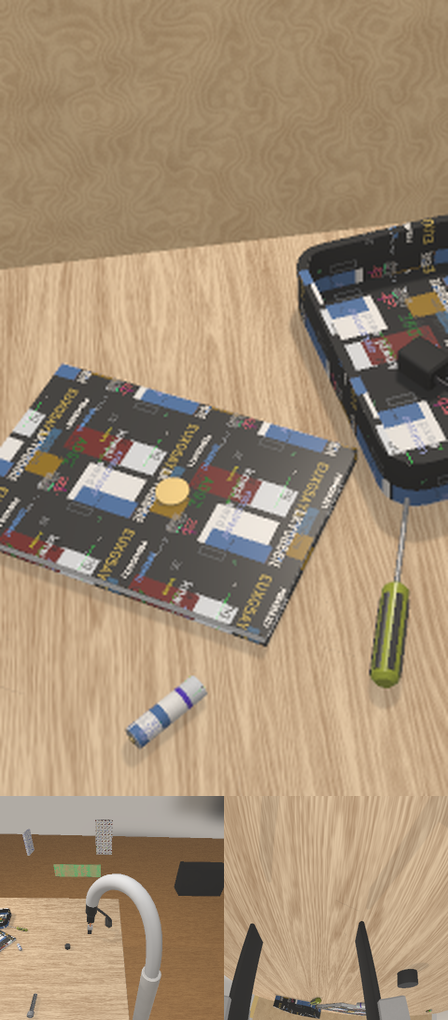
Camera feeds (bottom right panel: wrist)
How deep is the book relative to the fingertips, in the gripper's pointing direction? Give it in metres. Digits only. 0.042
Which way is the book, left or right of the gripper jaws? right
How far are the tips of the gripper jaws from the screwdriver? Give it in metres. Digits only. 0.359
